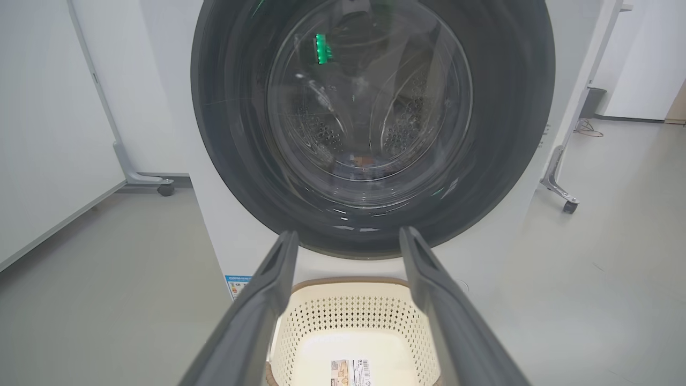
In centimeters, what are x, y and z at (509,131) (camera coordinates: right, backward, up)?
(22.0, -34.5, 7.7)

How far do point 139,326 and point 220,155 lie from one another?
1.555 ft

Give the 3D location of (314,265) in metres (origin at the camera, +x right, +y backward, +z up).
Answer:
(-0.056, -0.508, -0.147)

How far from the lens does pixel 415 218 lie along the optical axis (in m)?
0.421

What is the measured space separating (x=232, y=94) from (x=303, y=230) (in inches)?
8.82

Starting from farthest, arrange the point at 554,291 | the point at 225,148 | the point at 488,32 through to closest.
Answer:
the point at 554,291 > the point at 225,148 > the point at 488,32

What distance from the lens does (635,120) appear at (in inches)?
93.00

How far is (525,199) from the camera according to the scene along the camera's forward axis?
429mm

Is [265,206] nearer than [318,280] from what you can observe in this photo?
Yes

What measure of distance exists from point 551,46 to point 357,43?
0.226 m

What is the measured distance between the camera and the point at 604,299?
0.636 metres

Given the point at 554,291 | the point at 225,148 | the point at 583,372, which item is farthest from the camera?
the point at 554,291

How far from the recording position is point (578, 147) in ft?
5.497

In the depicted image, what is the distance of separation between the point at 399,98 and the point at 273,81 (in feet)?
0.592

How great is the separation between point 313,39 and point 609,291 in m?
0.927

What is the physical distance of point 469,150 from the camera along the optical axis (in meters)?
0.379

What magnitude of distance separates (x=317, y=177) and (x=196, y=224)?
650 millimetres

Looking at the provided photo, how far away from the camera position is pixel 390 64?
359 millimetres

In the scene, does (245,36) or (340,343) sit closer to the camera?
(245,36)

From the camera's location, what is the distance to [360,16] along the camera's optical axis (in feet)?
1.066

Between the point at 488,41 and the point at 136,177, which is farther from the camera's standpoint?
the point at 136,177

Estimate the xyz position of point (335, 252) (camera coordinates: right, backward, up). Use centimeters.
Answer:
(-1.3, -44.5, -10.8)

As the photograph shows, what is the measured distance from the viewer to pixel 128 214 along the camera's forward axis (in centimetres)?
93.1
